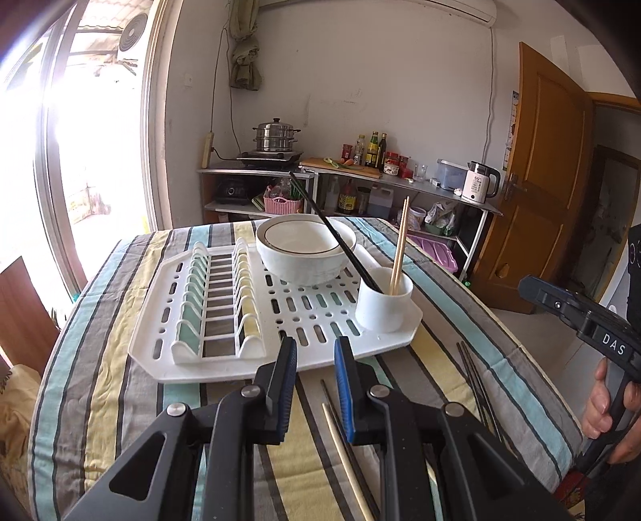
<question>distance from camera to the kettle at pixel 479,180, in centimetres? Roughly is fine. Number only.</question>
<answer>105</answer>
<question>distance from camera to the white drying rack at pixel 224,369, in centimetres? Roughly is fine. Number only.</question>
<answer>24</answer>
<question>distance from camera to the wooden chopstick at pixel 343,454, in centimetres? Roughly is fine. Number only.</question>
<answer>18</answer>
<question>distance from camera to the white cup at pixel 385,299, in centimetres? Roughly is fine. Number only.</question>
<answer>28</answer>
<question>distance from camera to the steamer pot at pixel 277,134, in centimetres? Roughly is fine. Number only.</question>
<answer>128</answer>
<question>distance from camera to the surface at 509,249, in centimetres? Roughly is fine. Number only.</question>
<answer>128</answer>
